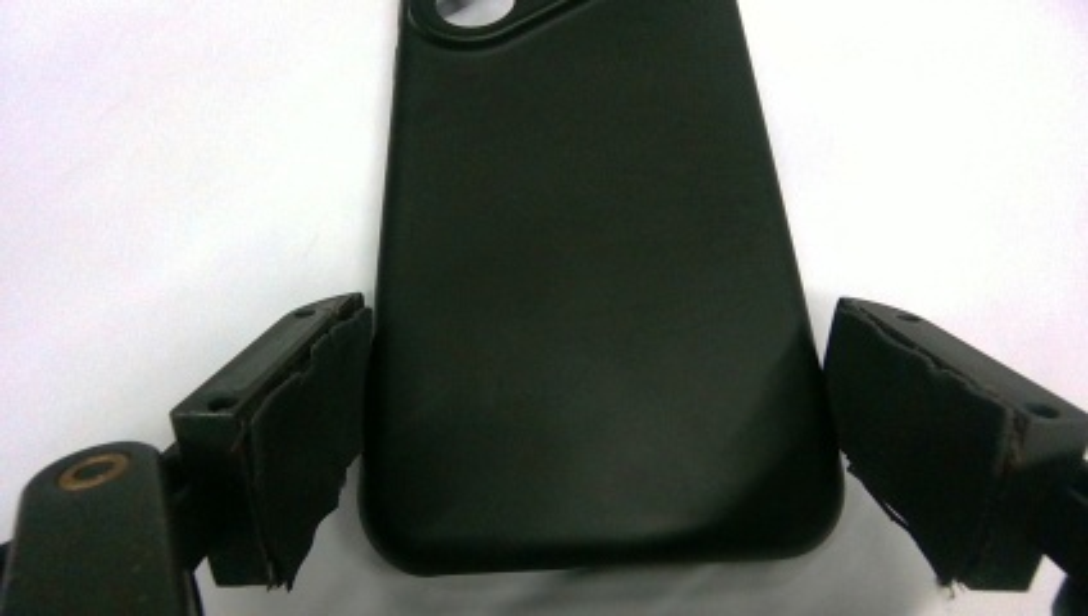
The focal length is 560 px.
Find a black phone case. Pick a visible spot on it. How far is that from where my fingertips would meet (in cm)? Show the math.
Where the fingertips would meet: pixel (591, 345), depth ≈ 11.4 cm
Black phone case: pixel (599, 427), depth ≈ 8.8 cm
Ahead = object depth - fingertip depth = 8.8 - 11.4 = -2.6 cm
Right of the fingertips ≈ -0.1 cm
Down from the fingertips ≈ 1.1 cm
Straight-line distance = √(ahead² + right² + down²) = √((-2.6)² + (-0.1)² + 1.1²) = 2.8 cm
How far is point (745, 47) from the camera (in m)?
0.115
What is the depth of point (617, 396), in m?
0.090
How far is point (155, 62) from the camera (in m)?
0.133
